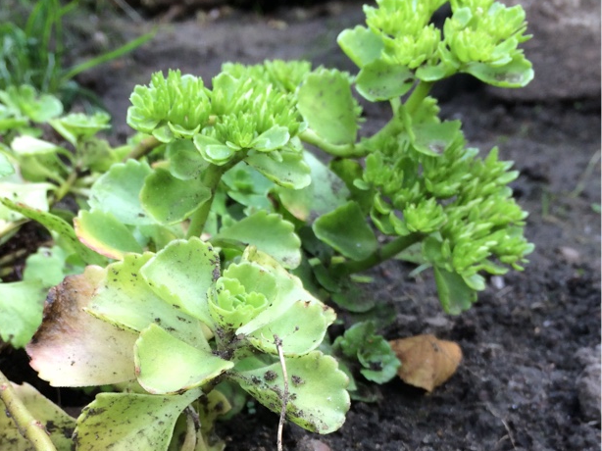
- Estimate, in the real 3D scene, the distance from the green flower bud cluster @ [430, 45] to the surface at [510, 389].
- roughly 13.5 centimeters
- Camera-to-green succulent leaf @ [129, 429] range?
- roughly 31.2 centimeters
- need distance the tuft of grass @ [14, 47] to the surface at [569, 156]
- roughly 31.2 centimeters
- Now find how far the surface at [298, 175] is from the leaf rosette @ [186, 344].
- roughly 6.3 centimeters
- farther from camera: the leaf rosette @ [186, 344] than the green flower bud cluster @ [430, 45]?
- no
